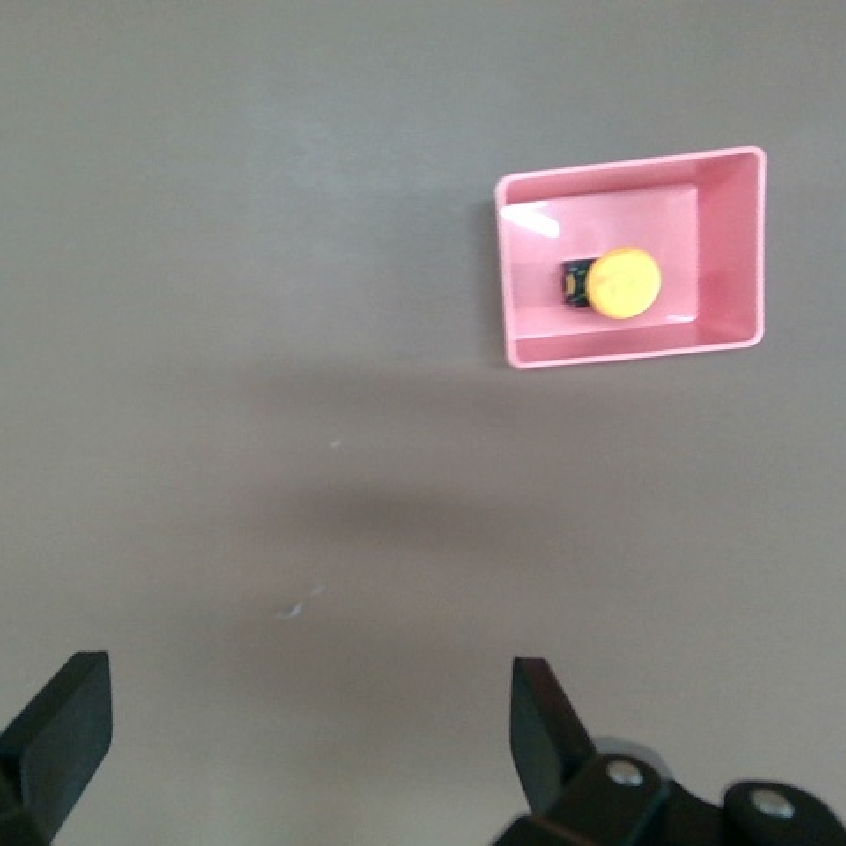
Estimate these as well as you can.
Is the yellow button less than 7 centimeters wide? Answer yes or no. -> Yes.
Should the pink bin near (693, 207) be moved right or left so that it lands in the horizontal middle of the photo? -> left
Work out the camera-relative left/right, up/down and forward/back move that takes the pink bin near (693, 207) to the spot where the yellow button near (623, 282) is. (in centimeters) -> left by 7.1, down by 6.3, back by 6.5
